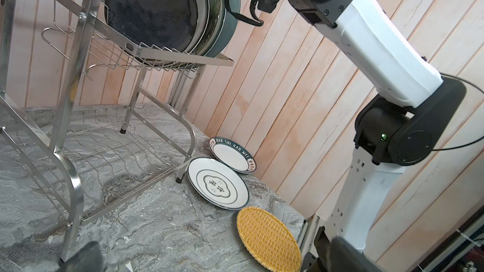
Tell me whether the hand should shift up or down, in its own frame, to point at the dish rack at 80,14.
Up.
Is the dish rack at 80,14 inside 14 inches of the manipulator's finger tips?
Yep.
